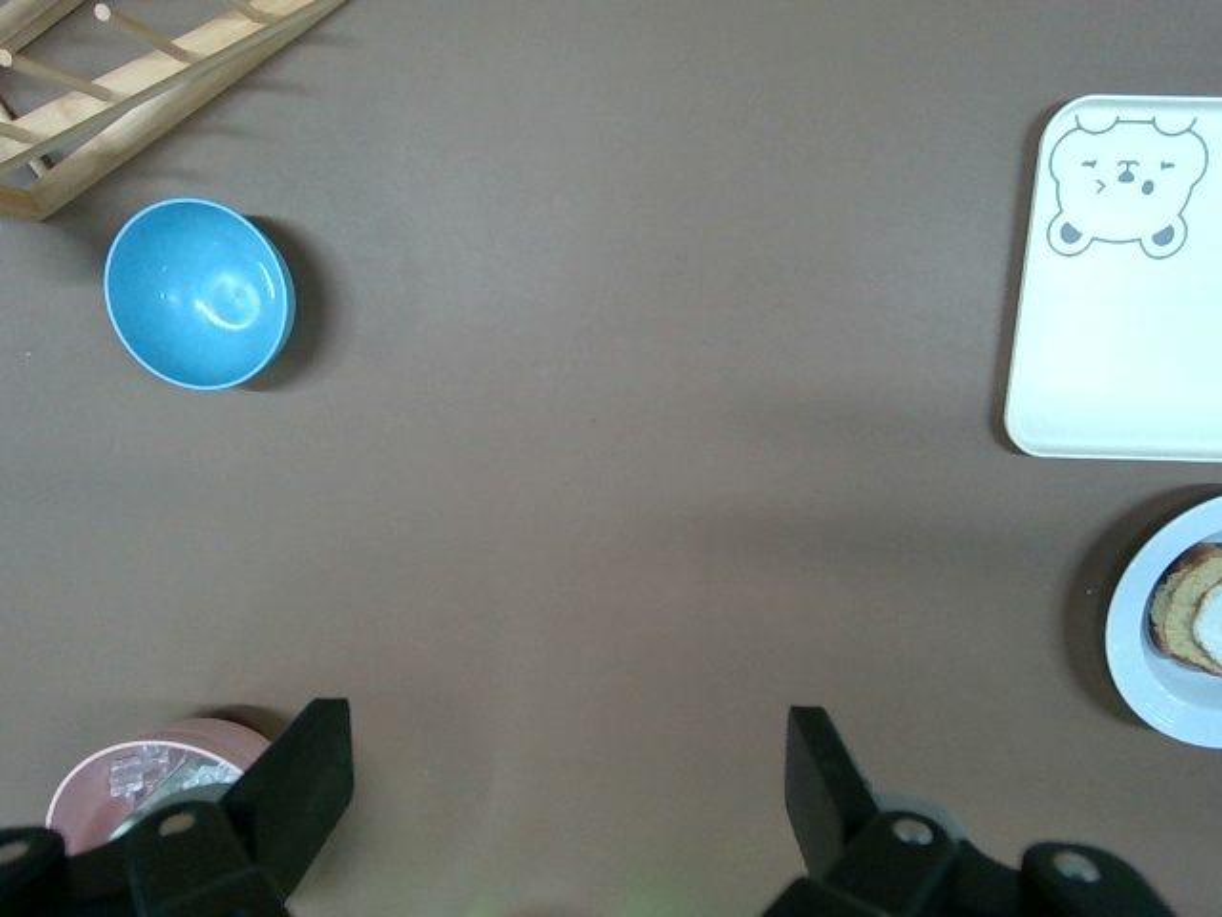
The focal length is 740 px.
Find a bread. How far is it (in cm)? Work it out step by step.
Pixel: (1190, 581)
Edge pixels: (1186, 553), (1186, 661)
Span in pixels = 661 - 553 = 108 px
Actual span ≈ 8.4 cm
Depth = focal length * actual span / span in pixels = 740 * 8.4 / 108 = 57.6 cm
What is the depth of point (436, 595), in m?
0.624
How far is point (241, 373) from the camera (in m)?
0.557
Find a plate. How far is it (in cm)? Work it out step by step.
Pixel: (1117, 333)
Edge pixels: (1113, 96), (1113, 457)
Span in pixels = 457 - 96 = 361 px
Actual span ≈ 27.0 cm
Depth = focal length * actual span / span in pixels = 740 * 27.0 / 361 = 55.3 cm
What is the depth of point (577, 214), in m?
0.562
